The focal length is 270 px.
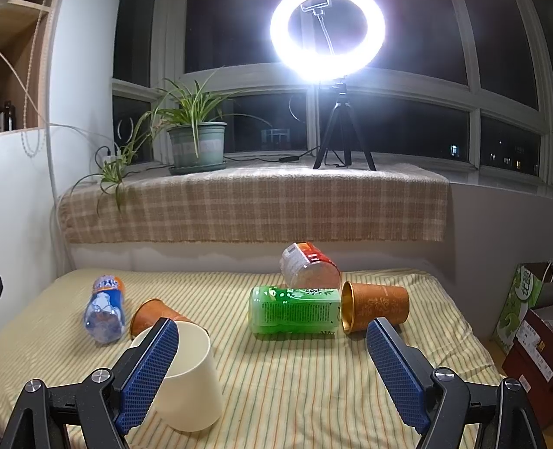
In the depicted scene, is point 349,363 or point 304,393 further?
point 349,363

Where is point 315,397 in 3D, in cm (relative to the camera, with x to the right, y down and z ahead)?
(4.1, 17.6, 23.1)

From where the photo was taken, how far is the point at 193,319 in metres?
0.368

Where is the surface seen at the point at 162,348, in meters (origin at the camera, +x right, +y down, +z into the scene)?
(-0.046, 0.049, 0.092)

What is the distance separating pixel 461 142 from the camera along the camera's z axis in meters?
1.100

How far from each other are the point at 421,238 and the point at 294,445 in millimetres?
439

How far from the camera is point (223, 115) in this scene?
1.187 metres

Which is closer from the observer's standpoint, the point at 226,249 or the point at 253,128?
the point at 226,249

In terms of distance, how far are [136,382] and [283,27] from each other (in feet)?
2.167

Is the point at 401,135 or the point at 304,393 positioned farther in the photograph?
the point at 401,135

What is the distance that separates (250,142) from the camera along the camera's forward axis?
122.5 cm

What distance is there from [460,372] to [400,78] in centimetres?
124.0

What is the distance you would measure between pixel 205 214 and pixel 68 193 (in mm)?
408

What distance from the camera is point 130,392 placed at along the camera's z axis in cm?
6.0

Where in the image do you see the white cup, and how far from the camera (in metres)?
(187,382), 0.167 metres

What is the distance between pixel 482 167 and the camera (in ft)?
3.559

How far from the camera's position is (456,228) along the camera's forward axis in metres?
0.474

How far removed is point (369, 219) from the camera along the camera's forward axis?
0.480 meters
